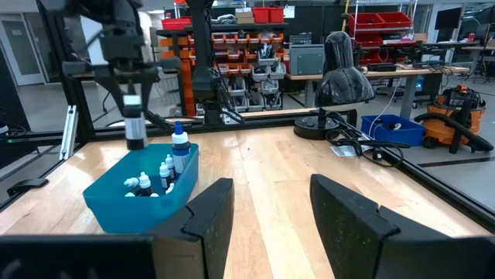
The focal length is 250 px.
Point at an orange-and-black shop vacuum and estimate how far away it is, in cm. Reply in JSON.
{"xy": [451, 119], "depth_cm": 217.5}
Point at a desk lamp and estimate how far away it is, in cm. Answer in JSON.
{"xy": [344, 90], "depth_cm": 52.8}
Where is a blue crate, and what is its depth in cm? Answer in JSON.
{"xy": [128, 215], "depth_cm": 33.7}
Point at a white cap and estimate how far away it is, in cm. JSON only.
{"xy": [145, 183], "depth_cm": 39.9}
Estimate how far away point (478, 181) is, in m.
1.804
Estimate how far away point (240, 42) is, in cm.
224.3
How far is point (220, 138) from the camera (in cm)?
70.9
